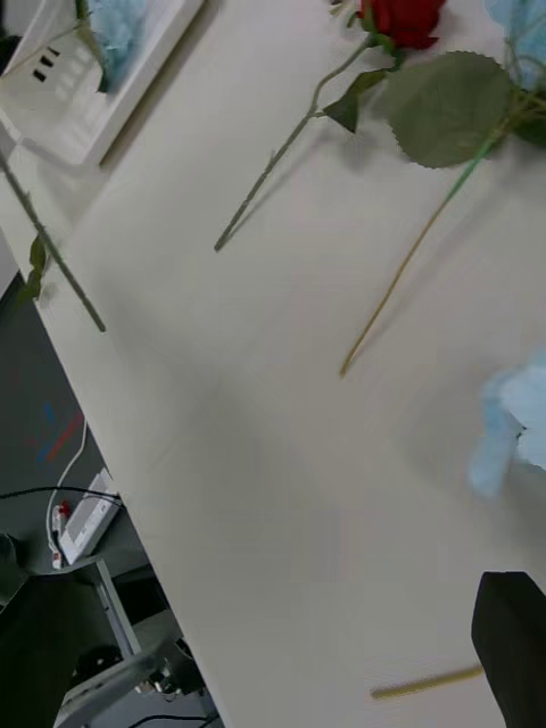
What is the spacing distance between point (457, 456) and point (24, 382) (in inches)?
90.79

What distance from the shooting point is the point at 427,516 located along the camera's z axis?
0.30 m

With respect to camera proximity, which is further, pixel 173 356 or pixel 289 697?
pixel 173 356

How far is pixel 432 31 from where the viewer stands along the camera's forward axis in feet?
1.29

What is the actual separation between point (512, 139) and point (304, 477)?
303mm

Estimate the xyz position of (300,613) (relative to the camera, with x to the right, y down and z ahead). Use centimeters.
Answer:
(2.5, 18.7, 33.4)

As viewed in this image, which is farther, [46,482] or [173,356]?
[46,482]

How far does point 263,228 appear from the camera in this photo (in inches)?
18.06

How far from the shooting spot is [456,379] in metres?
0.31

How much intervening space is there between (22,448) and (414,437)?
2151mm

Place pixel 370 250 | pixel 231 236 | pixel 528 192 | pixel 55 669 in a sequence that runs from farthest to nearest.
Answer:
pixel 231 236, pixel 370 250, pixel 528 192, pixel 55 669

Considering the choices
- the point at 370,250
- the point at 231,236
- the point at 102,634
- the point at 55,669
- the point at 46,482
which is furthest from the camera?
the point at 46,482

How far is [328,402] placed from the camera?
36.5cm

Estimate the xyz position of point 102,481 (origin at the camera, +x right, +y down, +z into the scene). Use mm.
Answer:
(-573, 406, 1555)

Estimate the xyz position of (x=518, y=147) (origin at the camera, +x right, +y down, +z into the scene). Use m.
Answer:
(0.185, -0.161, 0.326)

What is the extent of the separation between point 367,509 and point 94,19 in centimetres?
73.7

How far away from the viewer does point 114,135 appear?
2.181 feet

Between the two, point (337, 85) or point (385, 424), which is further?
point (337, 85)

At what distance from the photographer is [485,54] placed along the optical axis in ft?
1.19

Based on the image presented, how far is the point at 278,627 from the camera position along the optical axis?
0.34 m

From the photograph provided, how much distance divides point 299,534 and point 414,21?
437 mm

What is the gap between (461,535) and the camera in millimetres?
285

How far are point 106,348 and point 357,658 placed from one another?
0.44 metres
